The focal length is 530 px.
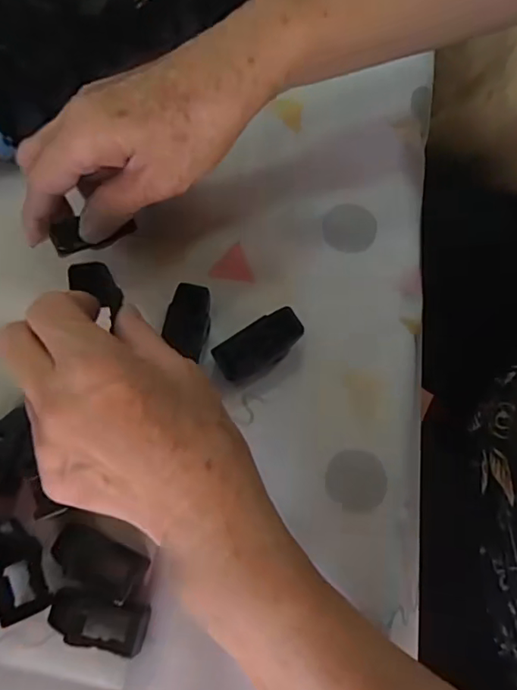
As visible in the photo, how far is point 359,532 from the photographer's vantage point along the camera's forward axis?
0.910 ft

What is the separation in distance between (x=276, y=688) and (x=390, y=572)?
99mm

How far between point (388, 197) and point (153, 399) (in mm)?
198

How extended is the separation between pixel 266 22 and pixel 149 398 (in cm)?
17.5

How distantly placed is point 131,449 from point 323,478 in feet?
0.377

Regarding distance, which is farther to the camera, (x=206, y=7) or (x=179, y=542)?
(x=206, y=7)

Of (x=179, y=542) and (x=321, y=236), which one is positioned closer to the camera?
(x=179, y=542)

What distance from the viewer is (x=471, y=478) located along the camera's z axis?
0.360m

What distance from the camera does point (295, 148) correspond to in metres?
0.324

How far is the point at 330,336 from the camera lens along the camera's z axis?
0.303m

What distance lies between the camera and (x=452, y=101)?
0.438 m

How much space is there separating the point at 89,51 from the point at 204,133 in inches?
5.54

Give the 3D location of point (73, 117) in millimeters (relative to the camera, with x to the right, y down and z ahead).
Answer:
(-86, -106, 246)

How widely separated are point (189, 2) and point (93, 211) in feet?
0.552

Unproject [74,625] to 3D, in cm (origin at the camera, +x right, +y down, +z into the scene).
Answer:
(-9.0, 13.7, 25.9)

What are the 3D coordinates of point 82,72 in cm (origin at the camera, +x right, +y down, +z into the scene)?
(-11.0, -17.0, 32.9)

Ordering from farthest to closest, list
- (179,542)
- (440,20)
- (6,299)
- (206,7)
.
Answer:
(206,7) → (6,299) → (440,20) → (179,542)

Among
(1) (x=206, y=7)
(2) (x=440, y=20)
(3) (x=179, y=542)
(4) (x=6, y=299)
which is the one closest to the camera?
(3) (x=179, y=542)

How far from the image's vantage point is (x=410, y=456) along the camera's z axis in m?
0.290

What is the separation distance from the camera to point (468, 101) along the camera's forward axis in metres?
0.427

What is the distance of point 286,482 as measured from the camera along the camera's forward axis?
0.920ft

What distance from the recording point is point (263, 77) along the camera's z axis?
0.242 metres
